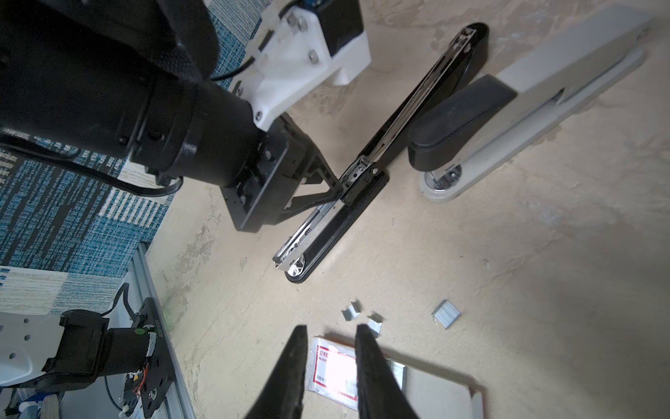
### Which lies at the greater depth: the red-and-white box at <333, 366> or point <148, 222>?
point <148, 222>

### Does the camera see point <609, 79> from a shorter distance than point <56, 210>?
yes

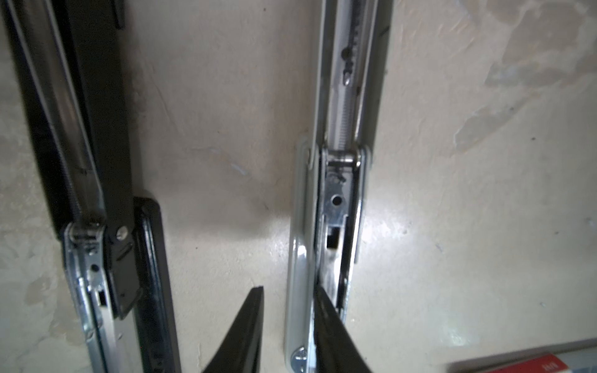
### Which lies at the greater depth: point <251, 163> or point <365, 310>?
point <365, 310>

